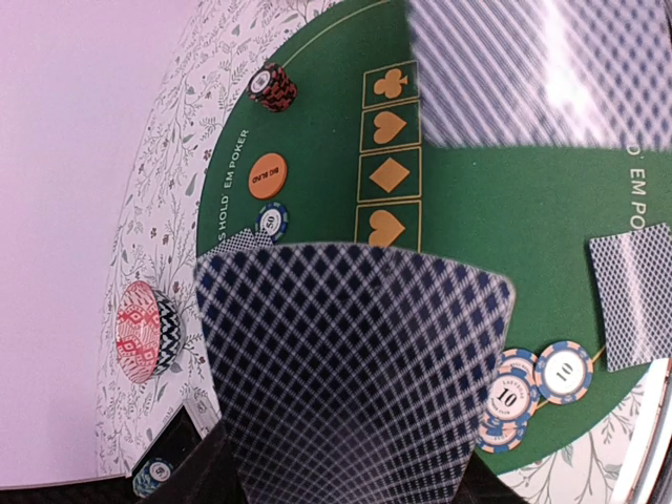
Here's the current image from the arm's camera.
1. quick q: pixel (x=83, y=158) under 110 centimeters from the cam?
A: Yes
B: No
A
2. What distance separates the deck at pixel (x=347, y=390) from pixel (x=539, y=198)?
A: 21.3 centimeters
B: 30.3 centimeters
A
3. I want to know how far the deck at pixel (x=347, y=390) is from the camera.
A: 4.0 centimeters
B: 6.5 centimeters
B
